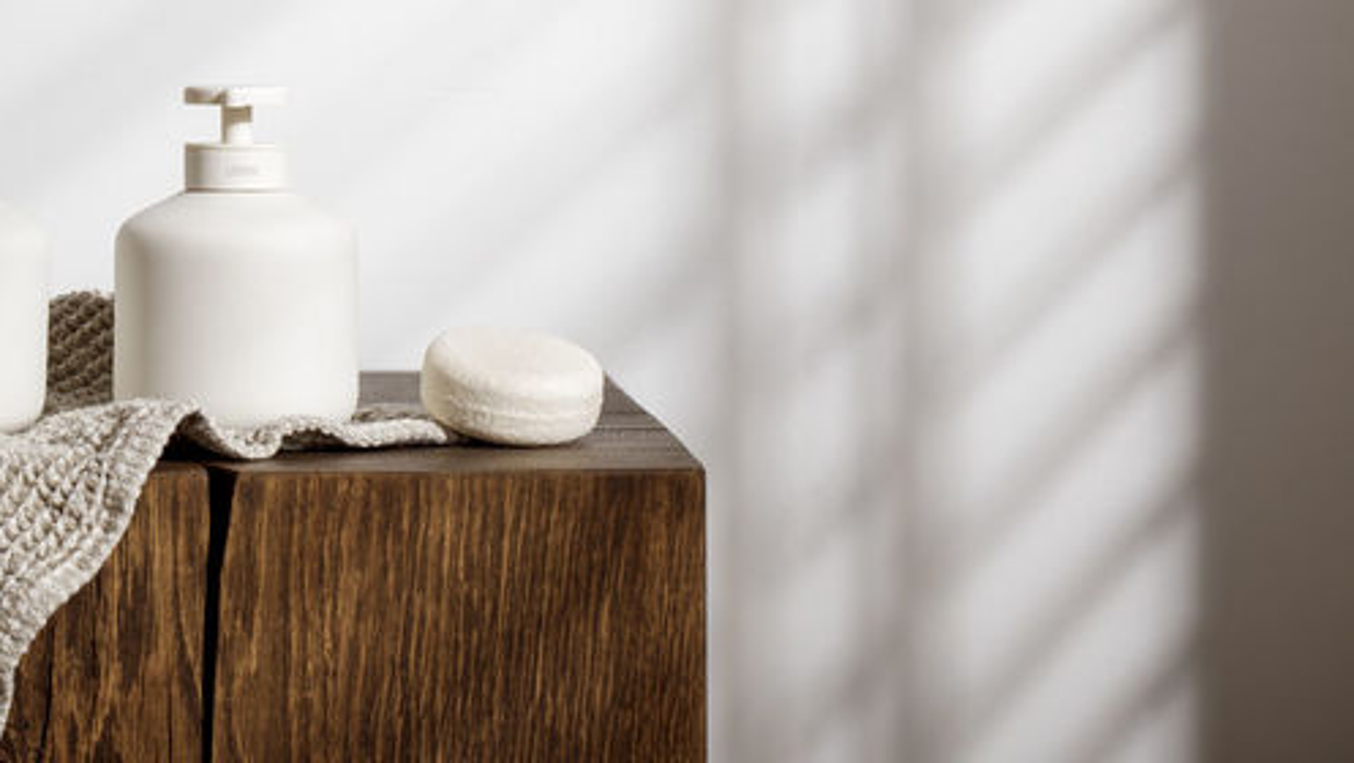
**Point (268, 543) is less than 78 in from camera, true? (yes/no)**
Yes.

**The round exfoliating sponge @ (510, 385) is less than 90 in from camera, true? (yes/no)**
Yes.

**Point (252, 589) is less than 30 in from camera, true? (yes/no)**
No.

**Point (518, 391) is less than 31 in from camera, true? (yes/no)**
No.

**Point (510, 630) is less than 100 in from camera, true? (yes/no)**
Yes.

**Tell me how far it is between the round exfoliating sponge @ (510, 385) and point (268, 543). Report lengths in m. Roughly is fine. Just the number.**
0.14

